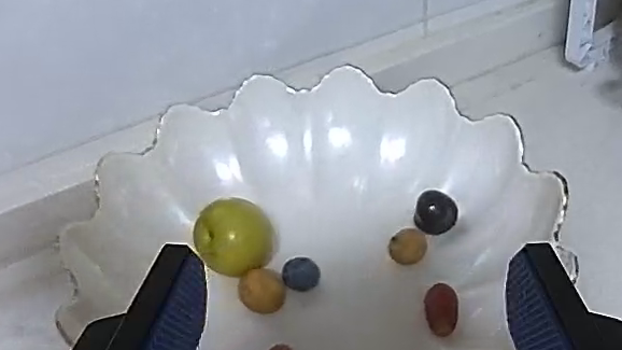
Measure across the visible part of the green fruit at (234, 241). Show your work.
Physical size ≈ 4.5 cm
Edge pixels: (217, 199), (246, 271)
Size in the image = √((246 - 217)² + (271 - 199)²) = 78 px
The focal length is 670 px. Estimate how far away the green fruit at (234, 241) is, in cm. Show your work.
Distance = focal length · physical size / size in the image = 670 · 4.5 / 78 = 38.7 cm
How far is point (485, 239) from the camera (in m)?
0.380
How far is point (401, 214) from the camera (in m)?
0.421
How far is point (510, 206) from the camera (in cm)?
37.7
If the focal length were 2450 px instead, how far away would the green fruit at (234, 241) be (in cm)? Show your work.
Distance = focal length · physical size / size in the image = 2450 · 4.5 / 78 = 141.3 cm
